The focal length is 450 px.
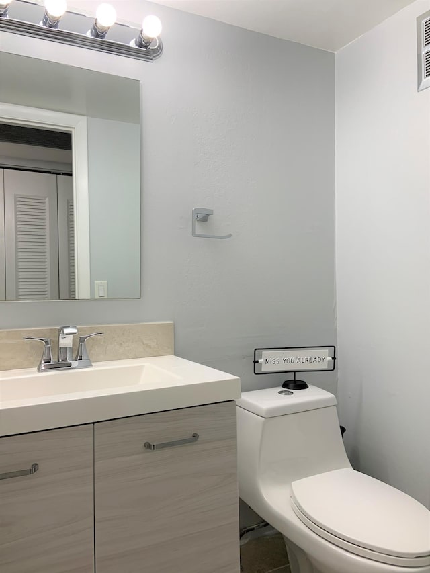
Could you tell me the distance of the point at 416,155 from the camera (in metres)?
1.71

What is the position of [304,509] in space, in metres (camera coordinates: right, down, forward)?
(0.27, 0.66, 1.34)

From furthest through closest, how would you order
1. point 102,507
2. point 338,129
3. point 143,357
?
point 338,129
point 143,357
point 102,507

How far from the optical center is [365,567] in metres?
1.16

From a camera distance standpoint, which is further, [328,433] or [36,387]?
[328,433]

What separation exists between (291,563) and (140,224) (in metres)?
1.30

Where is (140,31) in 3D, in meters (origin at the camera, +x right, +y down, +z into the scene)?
(-0.26, -0.91, 1.62)

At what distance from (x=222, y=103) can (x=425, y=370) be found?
4.27 ft

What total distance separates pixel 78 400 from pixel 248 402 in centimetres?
79

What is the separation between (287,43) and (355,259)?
0.99m

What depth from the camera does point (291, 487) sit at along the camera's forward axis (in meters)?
1.47

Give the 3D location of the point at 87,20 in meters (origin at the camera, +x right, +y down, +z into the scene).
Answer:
(-0.44, -0.91, 1.56)

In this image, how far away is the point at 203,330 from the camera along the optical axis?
179cm

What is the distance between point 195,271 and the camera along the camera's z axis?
1.77 meters

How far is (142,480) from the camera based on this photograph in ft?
3.62

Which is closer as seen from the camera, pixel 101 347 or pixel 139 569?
pixel 139 569

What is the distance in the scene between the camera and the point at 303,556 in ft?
4.87

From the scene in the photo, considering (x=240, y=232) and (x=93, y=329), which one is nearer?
(x=93, y=329)

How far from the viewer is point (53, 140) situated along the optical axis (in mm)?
1511

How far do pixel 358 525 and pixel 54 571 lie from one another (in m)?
0.78

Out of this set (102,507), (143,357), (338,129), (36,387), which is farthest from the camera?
(338,129)

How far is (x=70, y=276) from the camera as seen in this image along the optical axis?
1543 millimetres

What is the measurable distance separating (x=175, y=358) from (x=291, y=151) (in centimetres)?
104
